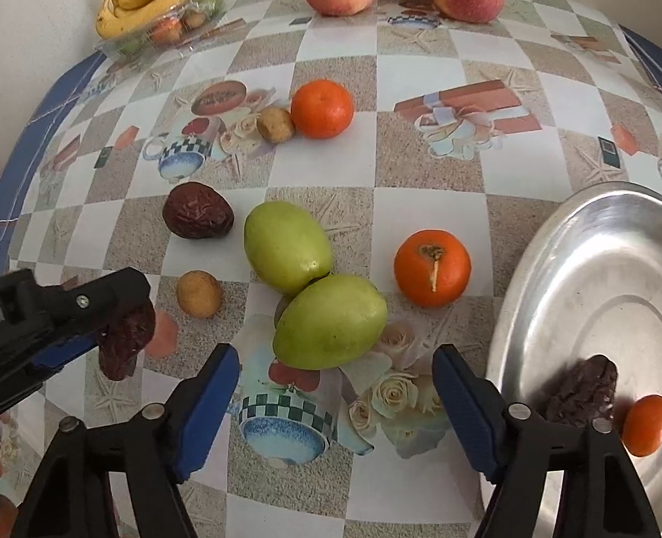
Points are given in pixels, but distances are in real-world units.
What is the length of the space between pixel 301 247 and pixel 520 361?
0.388ft

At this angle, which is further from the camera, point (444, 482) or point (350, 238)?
point (350, 238)

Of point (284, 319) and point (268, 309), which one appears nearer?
point (284, 319)

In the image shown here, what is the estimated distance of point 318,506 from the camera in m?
0.126

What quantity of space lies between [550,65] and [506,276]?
20.1 centimetres

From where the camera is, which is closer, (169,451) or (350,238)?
(169,451)

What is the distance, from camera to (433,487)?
0.121m

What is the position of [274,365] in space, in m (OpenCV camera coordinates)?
(-0.029, 0.049, 0.153)

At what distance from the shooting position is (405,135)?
0.595ft

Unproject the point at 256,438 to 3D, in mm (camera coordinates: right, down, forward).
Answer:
(-38, 87, 142)

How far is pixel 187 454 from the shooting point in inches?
2.52

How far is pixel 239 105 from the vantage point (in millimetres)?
215

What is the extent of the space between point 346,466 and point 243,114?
0.239m

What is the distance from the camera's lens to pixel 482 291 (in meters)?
0.147

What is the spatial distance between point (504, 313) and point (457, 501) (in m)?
0.098

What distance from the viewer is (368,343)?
0.127 metres

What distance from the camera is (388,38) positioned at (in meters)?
0.209
